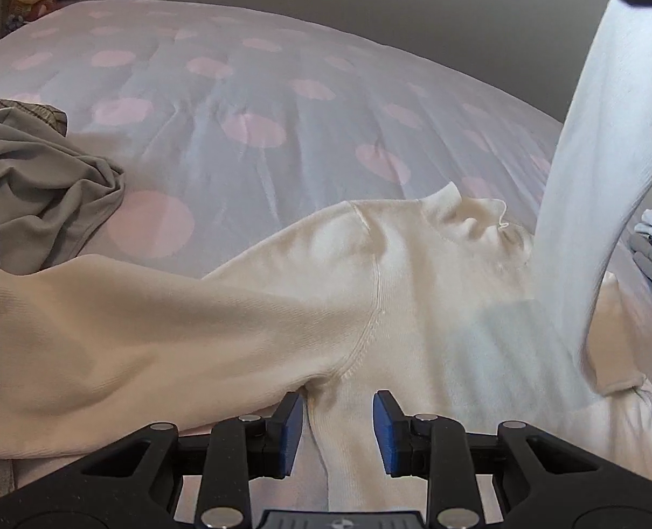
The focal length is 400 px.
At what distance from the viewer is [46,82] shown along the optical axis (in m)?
0.401

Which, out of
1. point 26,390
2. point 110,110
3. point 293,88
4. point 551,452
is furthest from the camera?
point 293,88

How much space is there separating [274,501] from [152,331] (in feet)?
0.392

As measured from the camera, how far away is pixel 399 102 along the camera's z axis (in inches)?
24.92

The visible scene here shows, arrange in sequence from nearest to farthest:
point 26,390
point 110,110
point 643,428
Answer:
point 26,390, point 643,428, point 110,110

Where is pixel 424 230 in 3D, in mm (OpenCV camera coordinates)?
(96, -34, 382)

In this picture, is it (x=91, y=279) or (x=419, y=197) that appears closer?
(x=91, y=279)

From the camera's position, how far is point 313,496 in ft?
0.627

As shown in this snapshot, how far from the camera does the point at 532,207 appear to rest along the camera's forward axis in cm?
53.3

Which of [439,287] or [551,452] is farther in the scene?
[439,287]

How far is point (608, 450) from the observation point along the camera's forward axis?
260 mm

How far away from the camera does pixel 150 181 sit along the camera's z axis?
31.7 centimetres

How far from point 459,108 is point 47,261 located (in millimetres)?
762

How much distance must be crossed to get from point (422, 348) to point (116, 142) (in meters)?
0.334

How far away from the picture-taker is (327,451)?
8.20 inches

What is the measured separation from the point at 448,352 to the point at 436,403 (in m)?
0.050

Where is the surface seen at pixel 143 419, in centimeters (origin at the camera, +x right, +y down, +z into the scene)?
(-10.1, 8.3, 19.2)

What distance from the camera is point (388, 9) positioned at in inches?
49.88

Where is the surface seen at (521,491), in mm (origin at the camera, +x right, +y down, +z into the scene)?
(41, 46, 66)

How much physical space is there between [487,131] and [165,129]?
1.947 ft

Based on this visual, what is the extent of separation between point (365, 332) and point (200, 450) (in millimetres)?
187

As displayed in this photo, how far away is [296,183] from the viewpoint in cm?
37.2

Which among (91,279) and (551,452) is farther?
(91,279)
